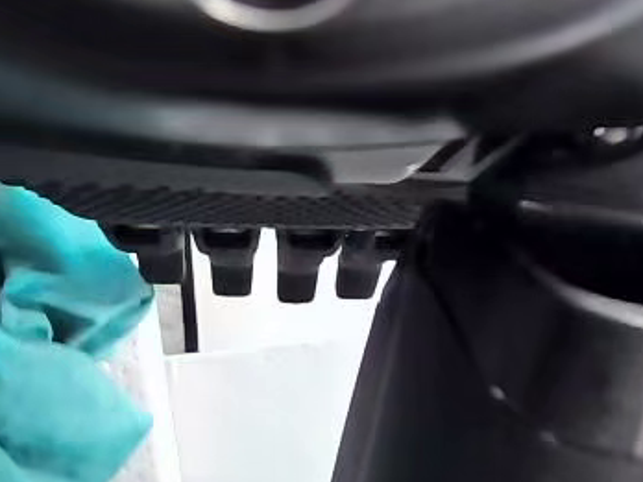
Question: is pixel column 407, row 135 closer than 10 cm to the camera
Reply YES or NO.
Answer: YES.

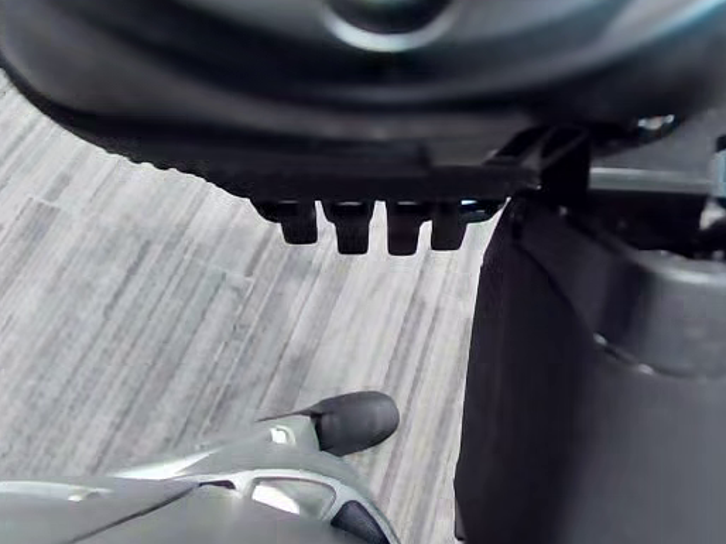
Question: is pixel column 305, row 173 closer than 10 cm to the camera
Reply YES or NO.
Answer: YES.

